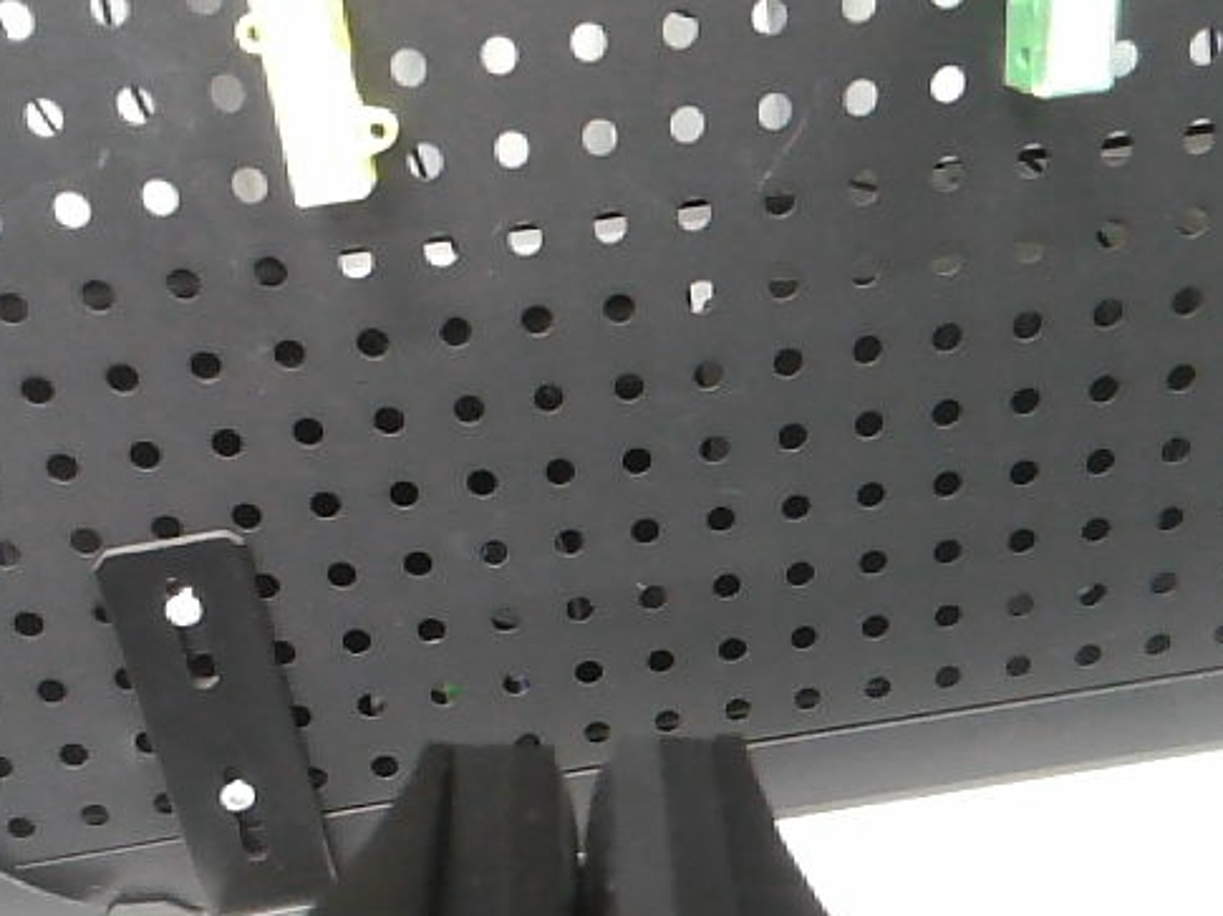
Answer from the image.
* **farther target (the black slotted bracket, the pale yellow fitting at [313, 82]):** The black slotted bracket
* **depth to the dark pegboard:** 25.1 cm
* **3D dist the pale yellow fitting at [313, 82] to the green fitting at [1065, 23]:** 12.3 cm
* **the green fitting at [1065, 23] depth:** 20.5 cm
